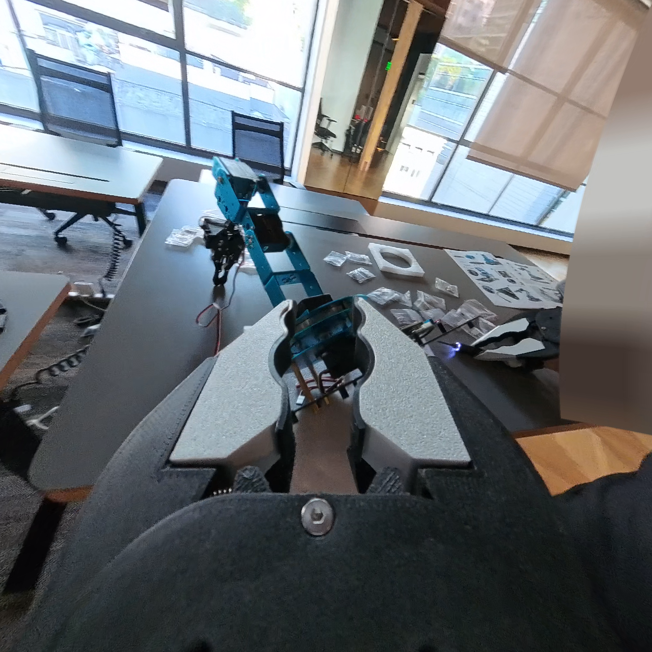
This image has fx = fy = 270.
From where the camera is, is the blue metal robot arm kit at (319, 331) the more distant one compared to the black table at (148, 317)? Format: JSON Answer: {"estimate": false}
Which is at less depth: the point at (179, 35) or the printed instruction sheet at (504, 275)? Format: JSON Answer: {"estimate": "printed instruction sheet at (504, 275)"}
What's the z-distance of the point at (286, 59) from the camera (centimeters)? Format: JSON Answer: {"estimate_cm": 276.9}
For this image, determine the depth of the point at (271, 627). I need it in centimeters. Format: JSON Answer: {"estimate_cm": 3.9}
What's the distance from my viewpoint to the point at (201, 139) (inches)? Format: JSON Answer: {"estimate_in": 121.3}
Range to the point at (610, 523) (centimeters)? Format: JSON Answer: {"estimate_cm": 26.2}
